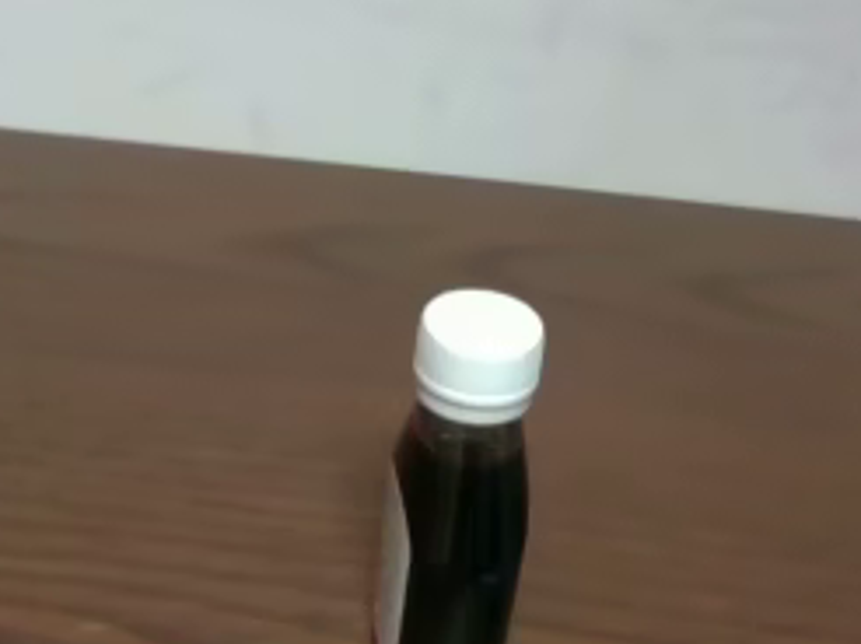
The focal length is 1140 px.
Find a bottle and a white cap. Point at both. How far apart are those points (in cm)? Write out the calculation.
Bottle: at (456, 509), depth ≈ 27.6 cm
White cap: at (477, 355), depth ≈ 25.9 cm
Difference in the image plane ≈ 3.8 cm
Depth difference = 27.6 - 25.9 = 1.7 cm
Total distance = sqrt(difference in the image plane^2 + depth difference^2) = sqrt(3.8^2 + 1.7^2) = 4.2 cm
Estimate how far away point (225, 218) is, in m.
0.545
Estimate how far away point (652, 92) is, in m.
0.603
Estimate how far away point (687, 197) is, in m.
0.636
